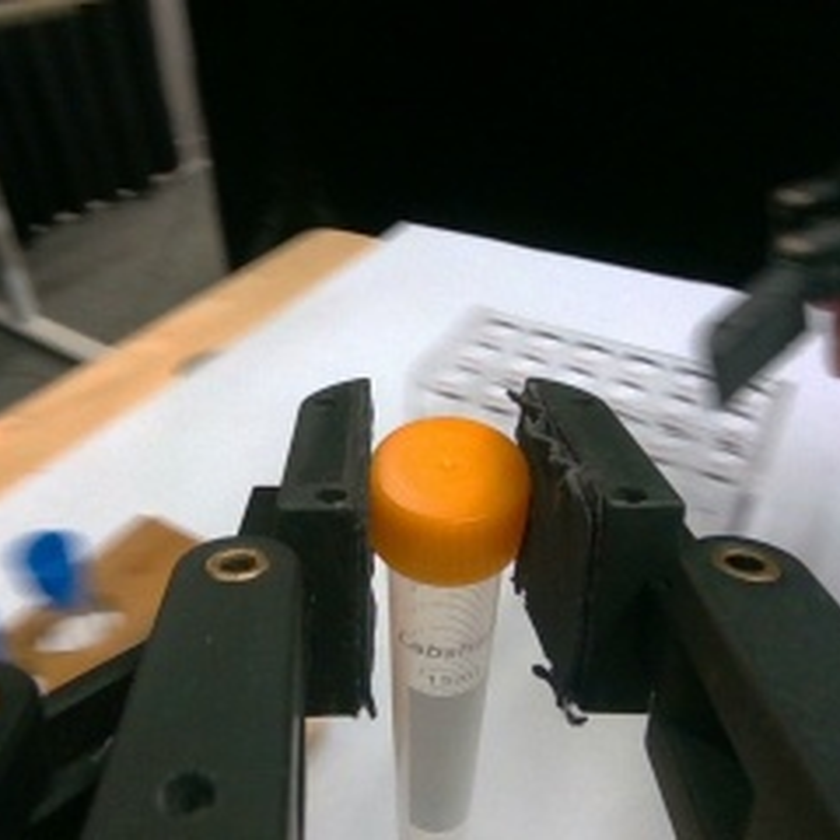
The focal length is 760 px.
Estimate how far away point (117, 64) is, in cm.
228.5
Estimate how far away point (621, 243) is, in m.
1.09
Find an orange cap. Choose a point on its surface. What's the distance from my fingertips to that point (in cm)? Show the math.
Where the fingertips would meet: pixel (439, 472), depth ≈ 11.4 cm
Orange cap: pixel (449, 477), depth ≈ 9.2 cm
Ahead = object depth − fingertip depth = 9.2 − 11.4 = -2.2 cm
Right of the fingertips ≈ 0.0 cm
Down from the fingertips ≈ -0.1 cm
Total distance = √(ahead² + right² + down²) = √((-2.2)² + 0.0² + (-0.1)²) = 2.2 cm
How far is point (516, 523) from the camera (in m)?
0.09
